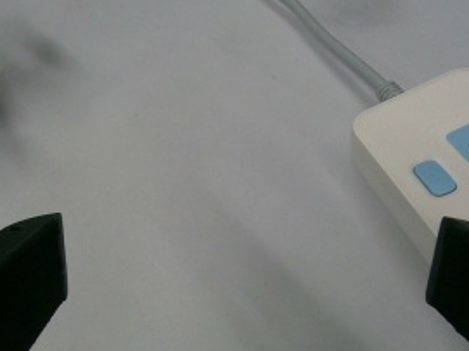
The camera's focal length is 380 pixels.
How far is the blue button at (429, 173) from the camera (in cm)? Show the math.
True size ~ 1.8 cm
Edge pixels: (418, 162), (449, 193)
Size in the image = sqrt((449 - 418)**2 + (193 - 162)**2) = 44 px
Distance from the camera = focal length * true size / size in the image = 380 * 1.8 / 44 = 15.5 cm
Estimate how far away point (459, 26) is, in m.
0.23
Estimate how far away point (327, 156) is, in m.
0.22
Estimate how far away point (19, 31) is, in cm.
41.4
